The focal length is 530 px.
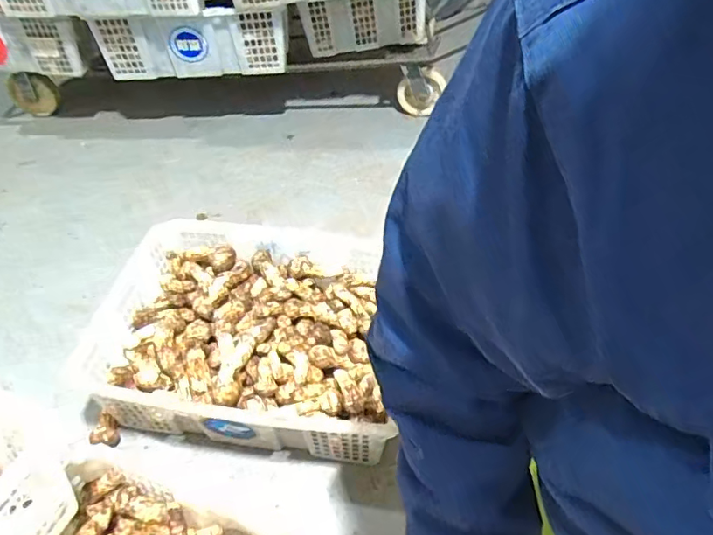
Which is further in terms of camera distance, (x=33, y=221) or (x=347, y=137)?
(x=347, y=137)

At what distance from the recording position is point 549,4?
0.17 metres

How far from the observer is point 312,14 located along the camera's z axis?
127.1 cm

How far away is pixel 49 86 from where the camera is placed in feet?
4.65

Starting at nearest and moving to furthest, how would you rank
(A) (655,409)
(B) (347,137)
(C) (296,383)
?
(A) (655,409) → (C) (296,383) → (B) (347,137)

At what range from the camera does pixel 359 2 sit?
123.3 centimetres

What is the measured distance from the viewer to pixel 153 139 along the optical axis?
1.41 metres

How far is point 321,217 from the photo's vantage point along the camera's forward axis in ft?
3.88

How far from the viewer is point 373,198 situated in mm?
1216

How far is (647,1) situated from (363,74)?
1282 mm

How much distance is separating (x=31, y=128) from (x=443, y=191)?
160.7cm

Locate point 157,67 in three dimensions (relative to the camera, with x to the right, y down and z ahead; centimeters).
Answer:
(-48.6, -48.8, 128.8)

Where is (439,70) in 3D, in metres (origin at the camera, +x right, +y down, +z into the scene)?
(0.216, -0.510, 1.363)

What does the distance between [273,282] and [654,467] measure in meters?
0.71

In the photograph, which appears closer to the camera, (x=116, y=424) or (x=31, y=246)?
(x=116, y=424)

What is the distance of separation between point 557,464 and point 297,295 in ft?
1.86

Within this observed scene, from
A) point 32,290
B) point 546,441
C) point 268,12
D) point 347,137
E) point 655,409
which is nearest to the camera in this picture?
point 655,409

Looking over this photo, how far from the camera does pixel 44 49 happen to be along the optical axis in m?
1.24

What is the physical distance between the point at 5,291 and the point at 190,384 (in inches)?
21.27

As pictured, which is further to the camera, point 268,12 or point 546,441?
point 268,12

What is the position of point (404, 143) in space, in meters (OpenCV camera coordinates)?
(0.122, -0.317, 1.353)

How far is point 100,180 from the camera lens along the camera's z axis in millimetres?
1301

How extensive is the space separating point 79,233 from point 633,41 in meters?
1.22
